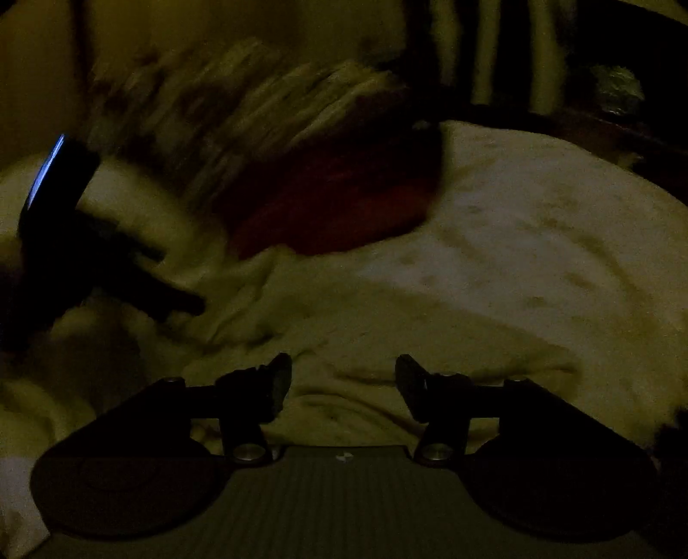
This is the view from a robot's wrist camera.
For the spot at 552,338 and the spot at 377,59, which is farther from the camera? Answer: the spot at 377,59
I'd like the distance from the camera to the spot at 234,170. Answer in cm. Roughly is fine. Answer: 46 cm
Hey, which is nearer the camera, the spot at 494,29 or the spot at 385,329? Answer: the spot at 385,329
Let me know the depth of the spot at 420,226. Answer in cm. Roughly is fine. Answer: 49 cm
How far off is the spot at 375,302 from whoever took this picture in cm? Roughly is fine. Answer: 33 cm
